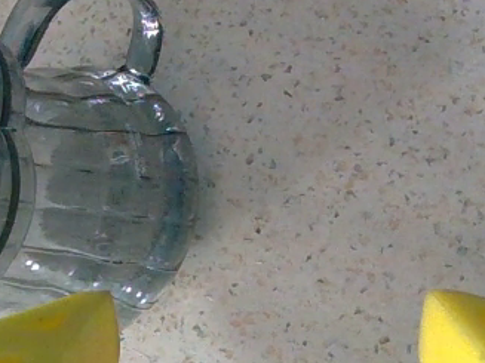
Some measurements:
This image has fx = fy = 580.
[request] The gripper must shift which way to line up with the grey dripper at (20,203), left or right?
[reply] left
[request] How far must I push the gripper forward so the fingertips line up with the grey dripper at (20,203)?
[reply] approximately 1.9 in
